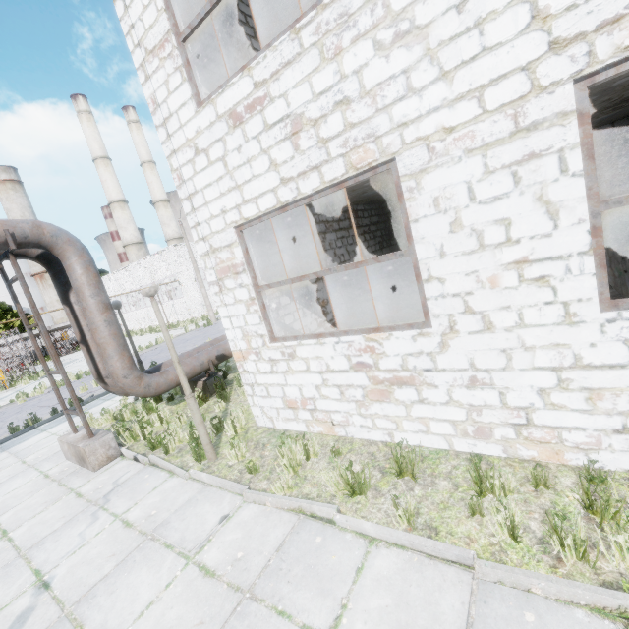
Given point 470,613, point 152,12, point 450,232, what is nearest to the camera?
point 470,613

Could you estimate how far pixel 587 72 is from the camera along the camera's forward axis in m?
2.65

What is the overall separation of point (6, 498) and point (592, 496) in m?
10.1

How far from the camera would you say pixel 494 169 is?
3182 mm

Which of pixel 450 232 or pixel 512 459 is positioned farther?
pixel 512 459

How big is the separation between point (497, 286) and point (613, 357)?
1247 mm

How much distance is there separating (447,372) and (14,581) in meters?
6.42

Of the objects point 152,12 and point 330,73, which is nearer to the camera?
point 330,73

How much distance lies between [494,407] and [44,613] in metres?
5.83

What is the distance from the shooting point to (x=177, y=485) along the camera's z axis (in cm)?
538

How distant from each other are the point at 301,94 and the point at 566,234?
11.3 ft

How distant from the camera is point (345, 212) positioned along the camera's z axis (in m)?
10.4

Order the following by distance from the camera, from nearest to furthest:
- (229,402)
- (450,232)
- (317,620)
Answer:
(317,620)
(450,232)
(229,402)

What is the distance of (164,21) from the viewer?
482cm

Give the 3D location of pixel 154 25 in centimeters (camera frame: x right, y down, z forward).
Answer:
(-251, -455, 495)

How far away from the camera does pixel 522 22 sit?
2766mm

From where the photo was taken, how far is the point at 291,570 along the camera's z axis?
3.32m

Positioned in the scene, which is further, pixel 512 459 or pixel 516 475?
pixel 512 459

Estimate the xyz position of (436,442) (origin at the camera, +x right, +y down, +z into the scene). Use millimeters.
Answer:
(1740, 1824, 4473)

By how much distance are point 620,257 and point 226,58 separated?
935 cm

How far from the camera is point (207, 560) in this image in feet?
12.2

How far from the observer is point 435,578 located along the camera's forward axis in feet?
9.39

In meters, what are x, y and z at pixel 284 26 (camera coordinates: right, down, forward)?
(-0.84, -8.08, 8.80)
